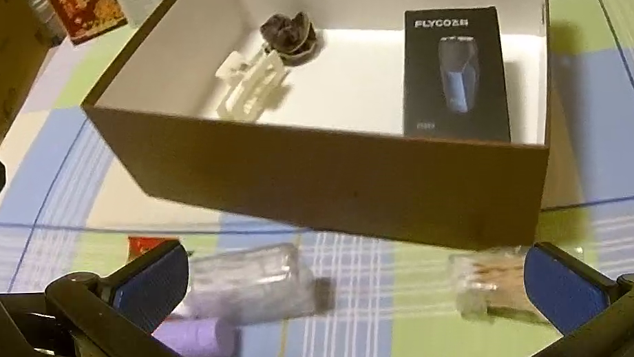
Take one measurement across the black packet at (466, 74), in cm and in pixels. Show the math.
True size ≈ 7.6 cm
Edge pixels: (404, 74), (504, 74)
Size in pixels = 504 − 404 = 100 px
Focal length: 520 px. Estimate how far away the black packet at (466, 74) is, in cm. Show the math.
Depth = focal length × true size ÷ size in pixels = 520 × 7.6 ÷ 100 = 39.5 cm
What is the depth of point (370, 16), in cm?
52.0
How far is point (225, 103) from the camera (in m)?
0.479
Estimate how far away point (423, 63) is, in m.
0.395
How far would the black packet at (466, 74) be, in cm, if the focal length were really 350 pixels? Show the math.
Depth = focal length × true size ÷ size in pixels = 350 × 7.6 ÷ 100 = 26.6 cm
